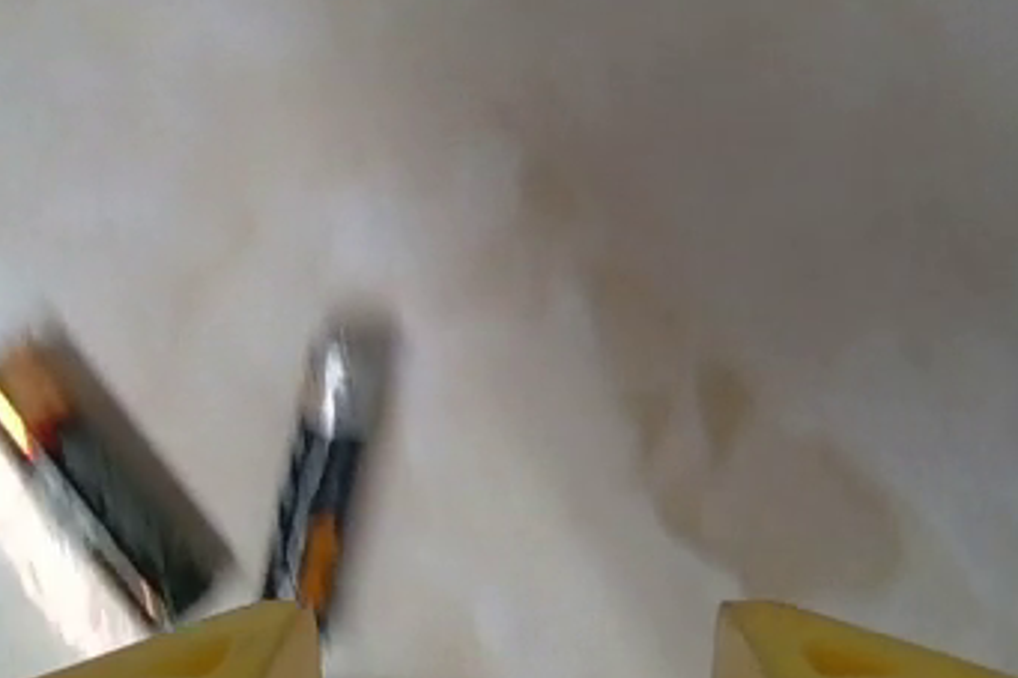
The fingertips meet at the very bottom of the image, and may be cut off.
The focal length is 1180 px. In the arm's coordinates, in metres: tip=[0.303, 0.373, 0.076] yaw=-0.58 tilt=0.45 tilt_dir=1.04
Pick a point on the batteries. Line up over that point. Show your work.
Batteries: at (323, 473)
Where the gripper would land: (525, 476)
Gap right in the picture ≈ -0.026 m
Gap up in the picture ≈ 0.002 m
Picture right, in the arm's axes = (cos(yaw), sin(yaw)) = (cos(-0.58), sin(-0.58)) = (0.836, -0.548)
Picture up, in the arm's axes = (-sin(yaw), cos(yaw)) = (0.548, 0.836)
Move = gap right × picture right + gap up × picture up = -0.026 × (0.836, -0.548) + 0.002 × (0.548, 0.836) = (-0.021, 0.016) m
New position = tip + move = (0.303, 0.373) + (-0.021, 0.016) = (0.282, 0.389) m
Length of the move = √((-0.021)² + 0.016²) = 0.026 m
Lined up to begin with (within 0.02 m)? 0.026 ≥ 0.02, so no
